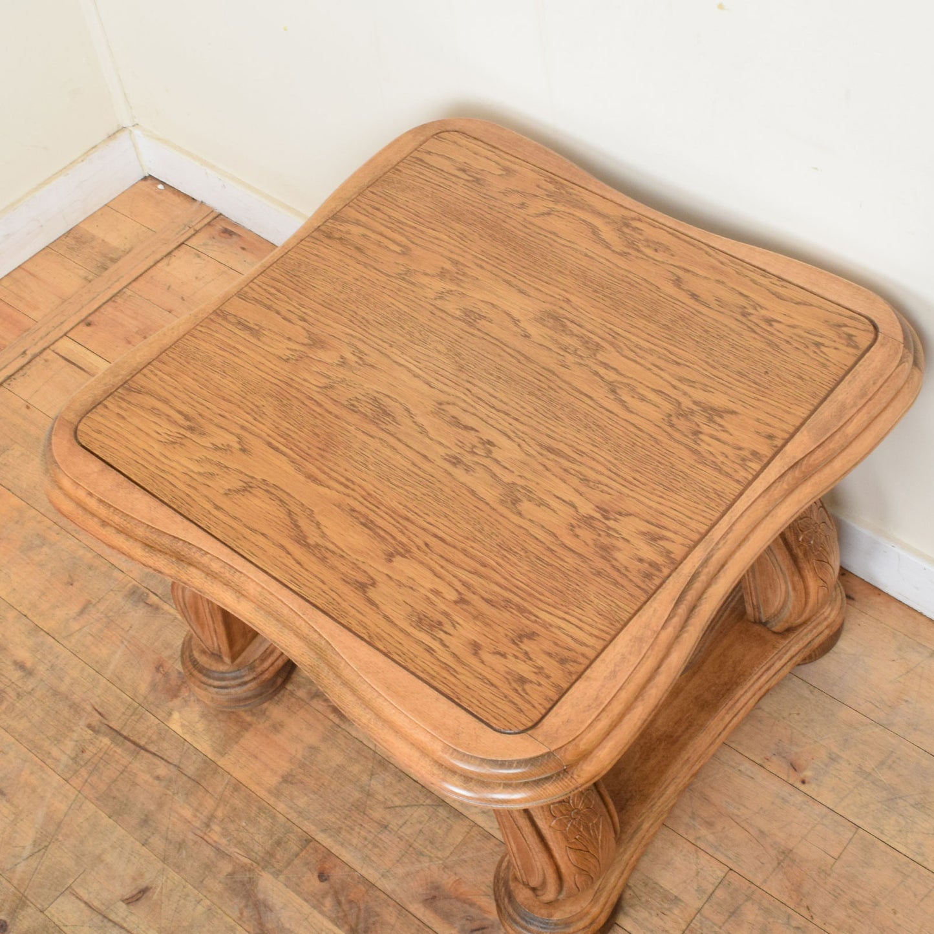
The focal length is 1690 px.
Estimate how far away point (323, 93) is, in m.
2.174
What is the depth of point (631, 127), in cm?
185.9
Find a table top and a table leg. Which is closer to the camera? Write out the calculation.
Table top: at (491, 415), depth ≈ 167.6 cm
Table leg: at (799, 578), depth ≈ 191.1 cm
Comparison: 167.6 < 191.1
Closer: table top
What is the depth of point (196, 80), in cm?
234.7
